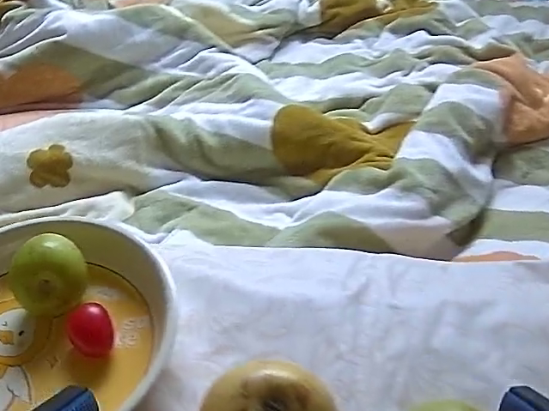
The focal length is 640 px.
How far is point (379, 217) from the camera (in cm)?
63.0
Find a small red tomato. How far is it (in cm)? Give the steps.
Location: (88, 323)
Opposite edges: (90, 302), (90, 356)
Size in pixels = 356 − 302 = 54 px
Actual size ≈ 3.2 cm
Distance from the camera = focal length × actual size ÷ size in pixels = 640 × 3.2 ÷ 54 = 37.9 cm
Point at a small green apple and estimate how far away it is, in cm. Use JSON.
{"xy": [45, 277], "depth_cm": 37.0}
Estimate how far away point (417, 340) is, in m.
0.376
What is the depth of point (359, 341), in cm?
37.6
